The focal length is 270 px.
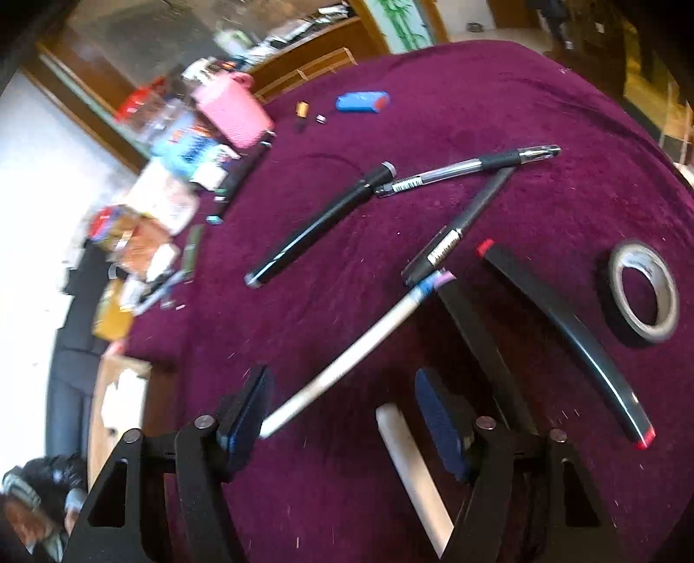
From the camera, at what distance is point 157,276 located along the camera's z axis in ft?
1.030

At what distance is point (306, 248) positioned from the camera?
207 millimetres

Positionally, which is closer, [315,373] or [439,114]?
[315,373]

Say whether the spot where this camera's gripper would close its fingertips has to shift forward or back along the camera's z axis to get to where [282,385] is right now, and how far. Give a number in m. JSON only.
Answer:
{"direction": "forward", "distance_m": 0.037}

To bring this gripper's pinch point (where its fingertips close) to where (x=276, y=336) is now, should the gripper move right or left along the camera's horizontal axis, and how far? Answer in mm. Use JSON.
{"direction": "left", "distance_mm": 49}

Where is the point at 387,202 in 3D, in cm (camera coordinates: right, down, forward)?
(3.4, -7.3, 19.2)

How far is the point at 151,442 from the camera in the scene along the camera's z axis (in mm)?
61

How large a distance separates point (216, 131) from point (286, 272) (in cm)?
38.1

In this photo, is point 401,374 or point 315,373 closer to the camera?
point 401,374

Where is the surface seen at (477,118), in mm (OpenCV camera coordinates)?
(132, -176, 191)

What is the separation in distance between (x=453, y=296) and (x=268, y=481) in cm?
16.1

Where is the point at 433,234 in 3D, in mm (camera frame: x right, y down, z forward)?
(59, -42, 163)

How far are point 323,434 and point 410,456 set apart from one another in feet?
0.178

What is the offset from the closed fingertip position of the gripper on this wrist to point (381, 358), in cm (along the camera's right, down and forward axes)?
(2.0, -0.3, 1.6)

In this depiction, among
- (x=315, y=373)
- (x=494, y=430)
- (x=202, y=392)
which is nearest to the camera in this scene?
(x=494, y=430)

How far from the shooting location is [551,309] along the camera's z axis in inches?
3.91

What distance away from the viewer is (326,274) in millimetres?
188

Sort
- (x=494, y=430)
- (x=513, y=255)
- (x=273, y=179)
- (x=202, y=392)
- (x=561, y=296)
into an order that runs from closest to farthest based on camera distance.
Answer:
(x=494, y=430)
(x=561, y=296)
(x=513, y=255)
(x=202, y=392)
(x=273, y=179)

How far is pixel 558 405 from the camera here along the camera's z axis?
0.296 ft

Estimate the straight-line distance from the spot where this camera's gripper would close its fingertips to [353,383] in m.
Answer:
0.021

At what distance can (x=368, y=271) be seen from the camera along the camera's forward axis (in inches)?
6.83

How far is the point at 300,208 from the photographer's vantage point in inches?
9.37

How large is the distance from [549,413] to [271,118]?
0.576 m

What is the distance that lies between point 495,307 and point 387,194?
0.118 meters

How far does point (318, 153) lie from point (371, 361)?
241 mm

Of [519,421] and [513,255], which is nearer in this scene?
[519,421]

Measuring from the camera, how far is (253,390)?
9.5 cm
